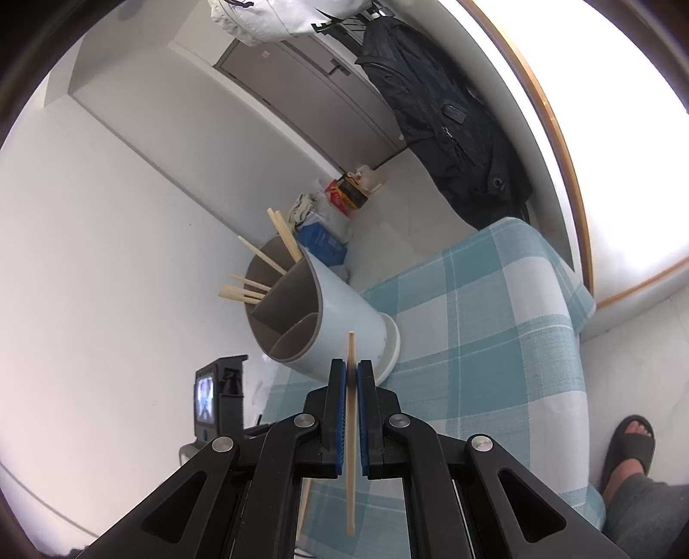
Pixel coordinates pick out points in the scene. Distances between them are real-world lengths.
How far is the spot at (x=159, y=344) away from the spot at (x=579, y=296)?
1290 mm
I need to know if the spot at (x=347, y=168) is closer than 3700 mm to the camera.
Yes
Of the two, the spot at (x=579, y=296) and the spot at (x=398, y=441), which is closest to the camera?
The spot at (x=398, y=441)
